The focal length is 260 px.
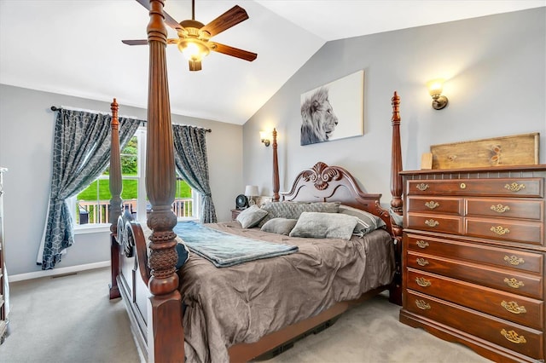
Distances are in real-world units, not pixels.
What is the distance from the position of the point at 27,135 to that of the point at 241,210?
318 centimetres

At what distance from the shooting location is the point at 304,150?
13.2ft

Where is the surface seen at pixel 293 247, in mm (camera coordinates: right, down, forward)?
(161, 509, 1983)

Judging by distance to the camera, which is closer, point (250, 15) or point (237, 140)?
point (250, 15)

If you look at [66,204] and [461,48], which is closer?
[461,48]

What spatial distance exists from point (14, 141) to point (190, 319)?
3.75m

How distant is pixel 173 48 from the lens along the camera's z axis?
3.23 m

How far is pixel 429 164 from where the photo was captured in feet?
8.40

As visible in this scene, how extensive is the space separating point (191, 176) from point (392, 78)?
3494 millimetres

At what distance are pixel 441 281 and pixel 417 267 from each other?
0.65 ft

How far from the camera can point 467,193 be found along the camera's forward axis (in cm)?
190

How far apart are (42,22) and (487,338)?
4.77 m

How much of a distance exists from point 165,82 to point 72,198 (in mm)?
3619

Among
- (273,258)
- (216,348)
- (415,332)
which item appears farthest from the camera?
(415,332)

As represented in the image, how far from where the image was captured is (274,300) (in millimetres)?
1660

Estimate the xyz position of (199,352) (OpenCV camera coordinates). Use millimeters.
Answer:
(-381, 884, 1331)

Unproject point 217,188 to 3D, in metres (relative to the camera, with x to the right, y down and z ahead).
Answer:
(-1.08, 0.14, 5.07)

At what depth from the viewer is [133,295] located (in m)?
2.00

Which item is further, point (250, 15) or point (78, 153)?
point (78, 153)

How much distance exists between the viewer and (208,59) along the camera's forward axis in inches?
137

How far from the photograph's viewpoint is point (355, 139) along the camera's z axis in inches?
131

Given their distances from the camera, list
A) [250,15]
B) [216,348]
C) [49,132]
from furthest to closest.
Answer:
1. [49,132]
2. [250,15]
3. [216,348]

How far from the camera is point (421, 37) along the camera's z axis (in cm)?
272
